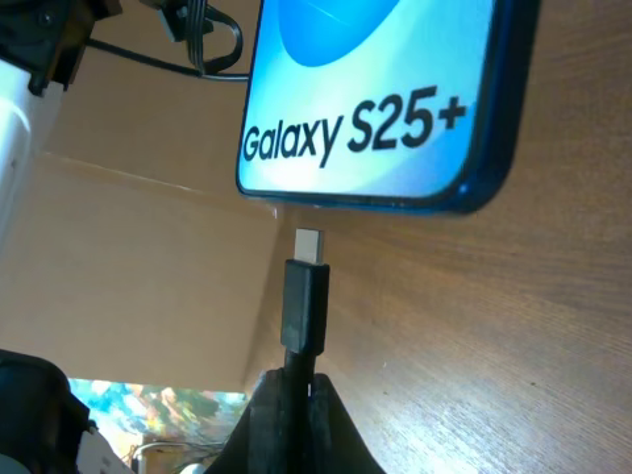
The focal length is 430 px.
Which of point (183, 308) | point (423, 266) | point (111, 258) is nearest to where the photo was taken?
point (423, 266)

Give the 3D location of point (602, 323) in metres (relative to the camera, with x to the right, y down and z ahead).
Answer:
(0.182, 0.055, 0.274)

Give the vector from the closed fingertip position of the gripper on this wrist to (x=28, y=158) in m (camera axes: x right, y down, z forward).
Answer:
(-0.143, -0.074, 0.116)

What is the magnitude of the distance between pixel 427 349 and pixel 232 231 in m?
0.498

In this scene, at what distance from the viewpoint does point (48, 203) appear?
0.694 meters

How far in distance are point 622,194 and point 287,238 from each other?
58.7 centimetres

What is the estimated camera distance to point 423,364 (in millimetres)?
414

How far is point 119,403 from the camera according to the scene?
2004mm

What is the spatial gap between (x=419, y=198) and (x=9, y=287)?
83.7cm

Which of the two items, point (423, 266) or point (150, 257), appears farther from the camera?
point (150, 257)

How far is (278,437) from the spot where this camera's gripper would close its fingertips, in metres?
0.030

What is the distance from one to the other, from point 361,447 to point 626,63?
1.132 ft

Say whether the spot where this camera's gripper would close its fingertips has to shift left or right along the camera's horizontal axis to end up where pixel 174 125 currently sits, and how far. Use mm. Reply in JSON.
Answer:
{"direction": "left", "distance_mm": 244}

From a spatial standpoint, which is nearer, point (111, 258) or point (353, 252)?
point (353, 252)

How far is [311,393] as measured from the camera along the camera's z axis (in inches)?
3.17

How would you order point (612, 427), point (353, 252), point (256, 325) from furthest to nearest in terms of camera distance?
point (256, 325)
point (353, 252)
point (612, 427)

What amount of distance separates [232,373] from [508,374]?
668mm

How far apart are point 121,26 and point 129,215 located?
0.997ft

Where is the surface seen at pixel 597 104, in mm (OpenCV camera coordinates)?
(201, -95, 308)

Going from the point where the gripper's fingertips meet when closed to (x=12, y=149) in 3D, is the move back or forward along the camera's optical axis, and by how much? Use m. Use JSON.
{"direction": "forward", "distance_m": 0.101}

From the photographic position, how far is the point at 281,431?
2.65 inches

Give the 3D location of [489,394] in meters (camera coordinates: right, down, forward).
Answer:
(0.137, 0.124, 0.340)

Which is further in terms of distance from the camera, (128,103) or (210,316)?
(210,316)

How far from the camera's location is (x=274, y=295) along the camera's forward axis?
813 mm

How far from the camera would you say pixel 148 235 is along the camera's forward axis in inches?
29.98

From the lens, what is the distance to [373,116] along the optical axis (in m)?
0.071

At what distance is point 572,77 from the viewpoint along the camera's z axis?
0.331 m
